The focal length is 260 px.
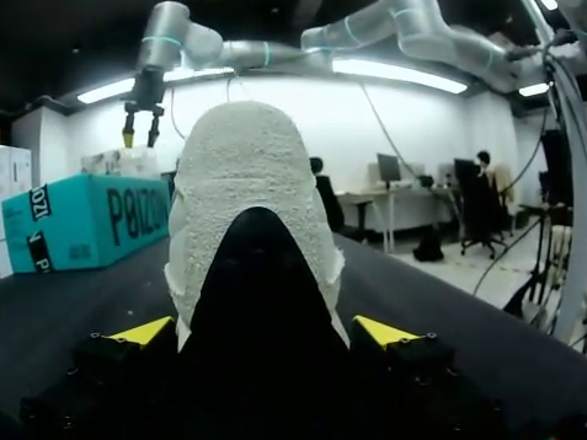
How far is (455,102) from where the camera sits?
3.83m

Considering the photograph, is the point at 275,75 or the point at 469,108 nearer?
the point at 275,75

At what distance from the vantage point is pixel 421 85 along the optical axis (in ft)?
12.06

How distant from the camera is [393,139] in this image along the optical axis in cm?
357.7

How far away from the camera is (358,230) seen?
2272 millimetres

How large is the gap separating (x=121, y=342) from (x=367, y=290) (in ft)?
0.61

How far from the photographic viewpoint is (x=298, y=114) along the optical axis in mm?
3314

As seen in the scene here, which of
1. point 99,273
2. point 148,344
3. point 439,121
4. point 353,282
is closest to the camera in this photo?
point 148,344

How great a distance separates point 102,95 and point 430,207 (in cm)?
511.0

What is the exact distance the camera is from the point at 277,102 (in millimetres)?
3258

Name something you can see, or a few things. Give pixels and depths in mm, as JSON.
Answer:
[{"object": "teal shoebox", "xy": [79, 220], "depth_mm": 314}]

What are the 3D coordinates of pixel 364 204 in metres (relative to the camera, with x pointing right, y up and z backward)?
(0.613, 0.134, -2.172)

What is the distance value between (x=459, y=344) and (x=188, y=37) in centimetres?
71.9

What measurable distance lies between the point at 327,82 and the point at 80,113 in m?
3.76

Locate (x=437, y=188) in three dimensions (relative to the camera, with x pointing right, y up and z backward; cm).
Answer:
(209.4, 46.9, -334.3)

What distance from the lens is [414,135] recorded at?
11.982 ft

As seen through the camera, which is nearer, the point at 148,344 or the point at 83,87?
the point at 148,344

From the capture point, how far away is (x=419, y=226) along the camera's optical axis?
12.597 ft
